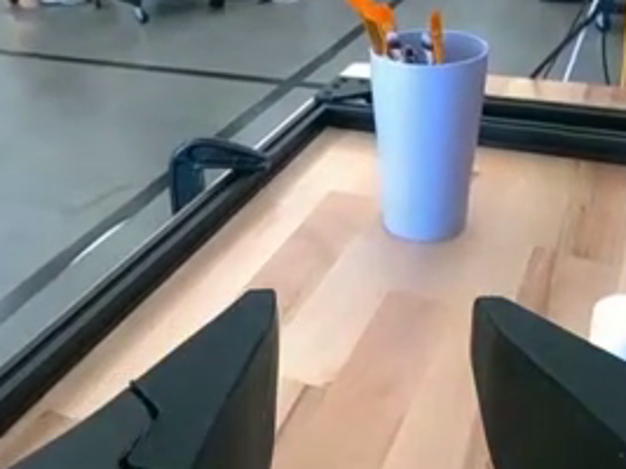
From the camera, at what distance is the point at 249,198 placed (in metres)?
0.588

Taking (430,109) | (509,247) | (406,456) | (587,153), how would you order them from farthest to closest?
(587,153)
(509,247)
(430,109)
(406,456)

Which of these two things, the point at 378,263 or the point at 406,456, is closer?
the point at 406,456

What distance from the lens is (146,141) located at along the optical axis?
2735mm

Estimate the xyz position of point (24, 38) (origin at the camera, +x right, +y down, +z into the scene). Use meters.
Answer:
(-1.502, -1.020, 3.882)

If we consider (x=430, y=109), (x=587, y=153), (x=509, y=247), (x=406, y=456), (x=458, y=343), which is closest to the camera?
(x=406, y=456)

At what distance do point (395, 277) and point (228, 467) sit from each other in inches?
16.51

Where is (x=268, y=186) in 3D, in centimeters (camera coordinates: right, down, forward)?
(-3.6, -3.9, 60.7)

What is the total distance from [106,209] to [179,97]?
921 millimetres

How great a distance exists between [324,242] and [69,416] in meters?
0.209

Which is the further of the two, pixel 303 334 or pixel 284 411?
pixel 303 334

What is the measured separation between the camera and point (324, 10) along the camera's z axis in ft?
13.314

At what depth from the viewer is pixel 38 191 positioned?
2.446 metres

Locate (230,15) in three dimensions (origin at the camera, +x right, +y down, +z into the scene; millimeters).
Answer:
(-446, -1192, 4065)

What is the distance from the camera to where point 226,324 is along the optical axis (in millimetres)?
95

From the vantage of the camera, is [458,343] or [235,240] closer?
[458,343]

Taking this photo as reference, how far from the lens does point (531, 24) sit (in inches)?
142.14

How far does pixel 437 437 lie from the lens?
0.375 m

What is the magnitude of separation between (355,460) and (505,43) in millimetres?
3294

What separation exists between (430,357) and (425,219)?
0.398ft

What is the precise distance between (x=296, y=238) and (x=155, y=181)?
1.985 meters

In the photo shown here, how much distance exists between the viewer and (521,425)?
0.292 ft

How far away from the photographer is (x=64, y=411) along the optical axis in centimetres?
40.1
